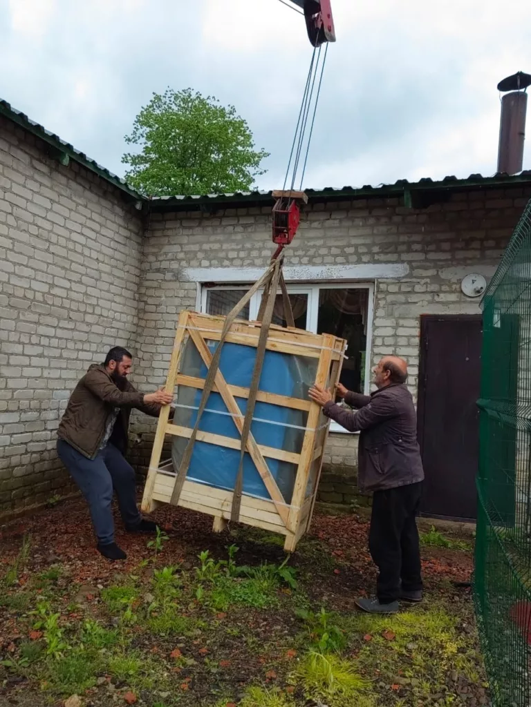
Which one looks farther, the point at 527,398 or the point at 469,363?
the point at 469,363

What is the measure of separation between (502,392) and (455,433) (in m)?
2.78

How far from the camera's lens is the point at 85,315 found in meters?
6.15

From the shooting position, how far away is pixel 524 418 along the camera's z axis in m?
2.06

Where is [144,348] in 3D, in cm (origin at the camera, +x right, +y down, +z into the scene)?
(-156, -7, 702)

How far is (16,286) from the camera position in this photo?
17.0ft

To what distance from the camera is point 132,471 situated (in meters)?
4.76

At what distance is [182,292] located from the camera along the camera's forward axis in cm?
689

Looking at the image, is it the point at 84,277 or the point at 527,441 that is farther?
the point at 84,277

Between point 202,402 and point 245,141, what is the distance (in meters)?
25.2

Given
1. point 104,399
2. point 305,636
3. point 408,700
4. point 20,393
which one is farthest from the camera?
point 20,393

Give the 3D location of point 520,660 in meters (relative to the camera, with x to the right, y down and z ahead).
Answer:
(1.13, 1.36, 2.41)

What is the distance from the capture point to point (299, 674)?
9.49 feet

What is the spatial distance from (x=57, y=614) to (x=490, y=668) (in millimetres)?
2514

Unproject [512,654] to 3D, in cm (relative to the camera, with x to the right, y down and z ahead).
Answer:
(113, 138, 249)

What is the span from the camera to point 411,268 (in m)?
5.96

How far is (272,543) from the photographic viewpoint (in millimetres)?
4895

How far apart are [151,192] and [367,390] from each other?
20051 mm

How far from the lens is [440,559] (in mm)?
4895

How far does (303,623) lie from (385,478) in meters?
1.06

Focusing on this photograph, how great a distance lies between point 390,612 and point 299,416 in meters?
1.45

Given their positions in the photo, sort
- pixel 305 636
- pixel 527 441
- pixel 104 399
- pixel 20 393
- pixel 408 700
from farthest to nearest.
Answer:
pixel 20 393 → pixel 104 399 → pixel 305 636 → pixel 408 700 → pixel 527 441
